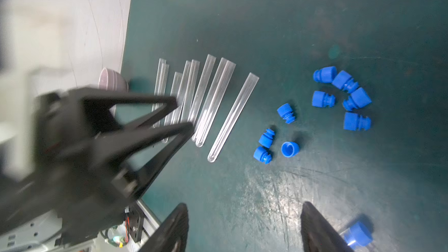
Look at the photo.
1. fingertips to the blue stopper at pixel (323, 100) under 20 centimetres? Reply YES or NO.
YES.
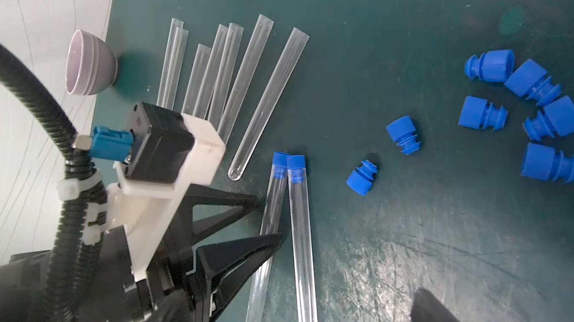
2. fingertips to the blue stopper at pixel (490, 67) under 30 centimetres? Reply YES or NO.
YES.
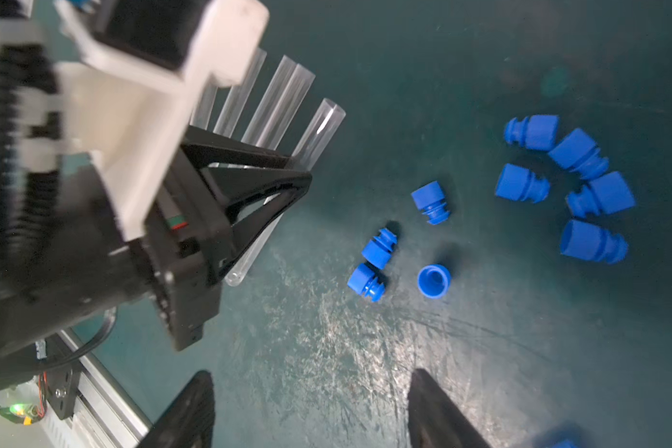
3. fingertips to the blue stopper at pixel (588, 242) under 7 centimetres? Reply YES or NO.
NO.
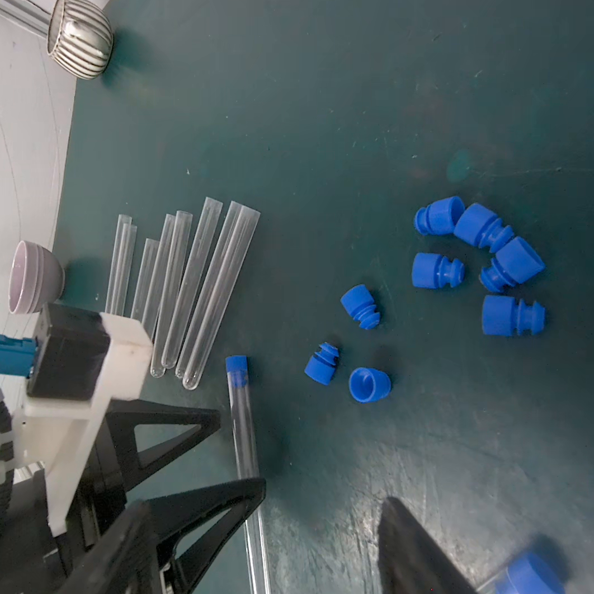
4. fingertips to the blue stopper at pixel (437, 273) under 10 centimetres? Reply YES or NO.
NO.
